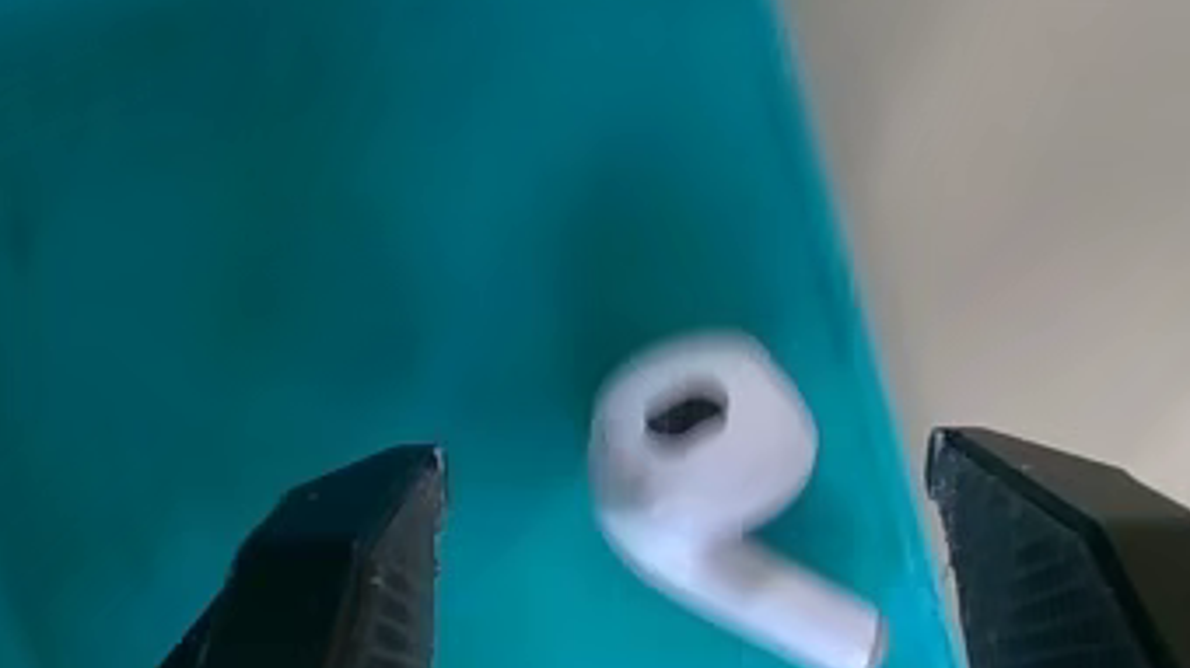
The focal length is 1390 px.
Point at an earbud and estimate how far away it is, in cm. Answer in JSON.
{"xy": [705, 435], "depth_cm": 10.7}
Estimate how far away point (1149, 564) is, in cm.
7.4
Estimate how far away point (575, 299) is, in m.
0.116
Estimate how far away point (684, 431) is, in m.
0.109
